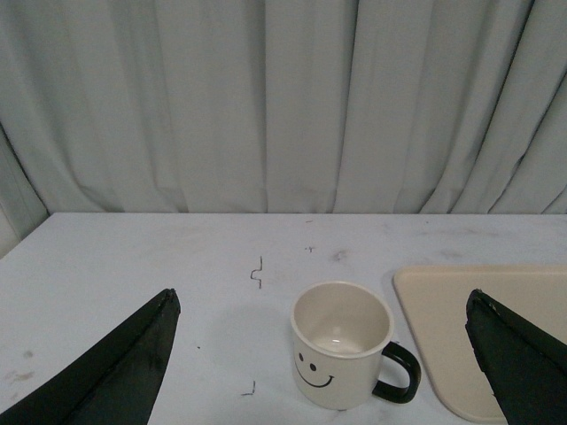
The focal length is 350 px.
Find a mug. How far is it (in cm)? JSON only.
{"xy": [341, 322], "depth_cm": 38.9}
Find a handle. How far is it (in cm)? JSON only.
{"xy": [396, 394], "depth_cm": 32.9}
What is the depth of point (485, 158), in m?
0.569
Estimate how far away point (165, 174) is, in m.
0.590
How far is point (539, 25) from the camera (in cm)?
45.7
